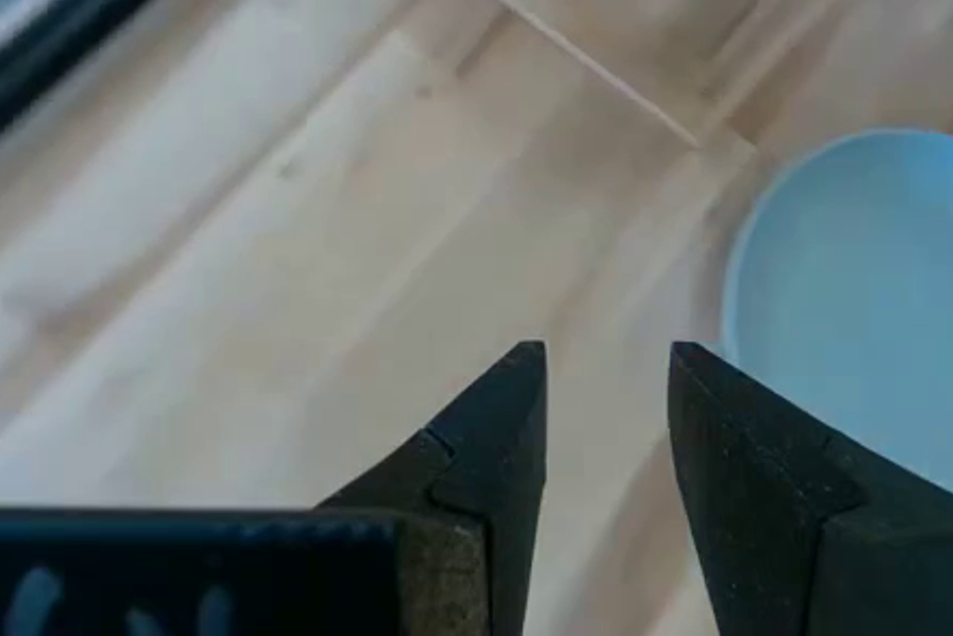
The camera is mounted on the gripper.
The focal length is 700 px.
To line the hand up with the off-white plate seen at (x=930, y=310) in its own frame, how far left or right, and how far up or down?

17.7 centimetres right, 9.0 centimetres down.

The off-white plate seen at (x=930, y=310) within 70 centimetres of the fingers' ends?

Yes.

